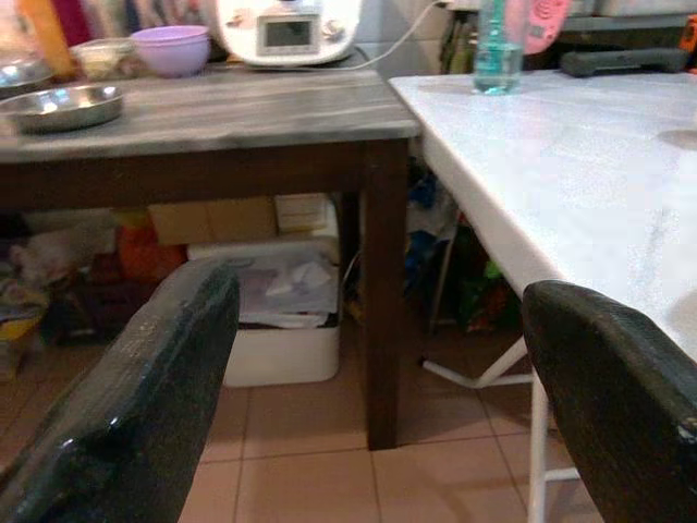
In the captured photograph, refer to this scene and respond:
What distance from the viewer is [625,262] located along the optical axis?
26.7 centimetres

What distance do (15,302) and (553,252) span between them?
51.32 inches

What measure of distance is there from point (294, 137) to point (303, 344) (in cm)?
59.5

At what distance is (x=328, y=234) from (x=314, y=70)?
17.28 inches

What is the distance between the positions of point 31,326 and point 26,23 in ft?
2.318

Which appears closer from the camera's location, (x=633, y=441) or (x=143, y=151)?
(x=633, y=441)

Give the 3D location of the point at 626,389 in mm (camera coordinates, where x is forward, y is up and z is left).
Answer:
(67, -20, -42)

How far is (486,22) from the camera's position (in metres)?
0.638

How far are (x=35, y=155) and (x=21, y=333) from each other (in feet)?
2.559

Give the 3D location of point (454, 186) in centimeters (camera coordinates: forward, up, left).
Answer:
(43.5, 7.2, -10.1)

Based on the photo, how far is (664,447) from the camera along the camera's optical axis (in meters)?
0.060

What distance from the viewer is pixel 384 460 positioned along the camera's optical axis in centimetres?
94.4

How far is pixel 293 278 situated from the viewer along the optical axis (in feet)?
3.413

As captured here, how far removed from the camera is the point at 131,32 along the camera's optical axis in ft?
3.407

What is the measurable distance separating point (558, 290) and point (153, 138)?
555 mm

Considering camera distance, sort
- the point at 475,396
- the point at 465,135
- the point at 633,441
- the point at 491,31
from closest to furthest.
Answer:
the point at 633,441, the point at 465,135, the point at 491,31, the point at 475,396

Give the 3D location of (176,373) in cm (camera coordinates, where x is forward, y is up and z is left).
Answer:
(6.6, -1.7, 2.6)

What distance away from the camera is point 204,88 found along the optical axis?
2.552 feet

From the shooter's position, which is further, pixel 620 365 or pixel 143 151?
pixel 143 151

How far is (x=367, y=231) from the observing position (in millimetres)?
653

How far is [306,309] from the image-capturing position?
98.1 centimetres

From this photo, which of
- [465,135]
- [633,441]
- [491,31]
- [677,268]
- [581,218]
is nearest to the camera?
[633,441]

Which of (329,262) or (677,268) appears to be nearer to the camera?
(677,268)
